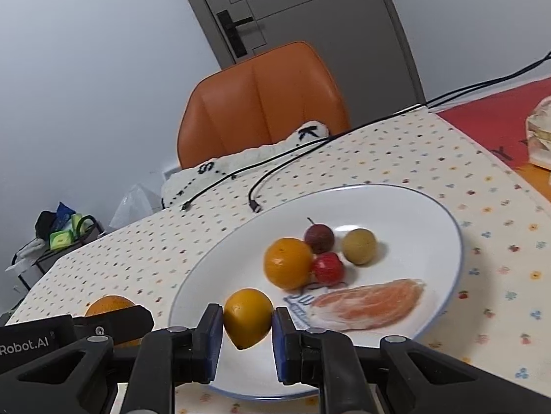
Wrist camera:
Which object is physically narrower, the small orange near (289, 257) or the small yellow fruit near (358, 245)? small yellow fruit
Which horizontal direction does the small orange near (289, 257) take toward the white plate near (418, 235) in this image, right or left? right
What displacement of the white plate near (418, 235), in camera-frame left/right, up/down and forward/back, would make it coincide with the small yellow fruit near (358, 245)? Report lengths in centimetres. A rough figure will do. left: 4 / down: 1 / forward: 2
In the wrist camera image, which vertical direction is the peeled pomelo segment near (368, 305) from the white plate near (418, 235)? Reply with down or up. down
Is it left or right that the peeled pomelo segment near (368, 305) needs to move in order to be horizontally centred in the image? left
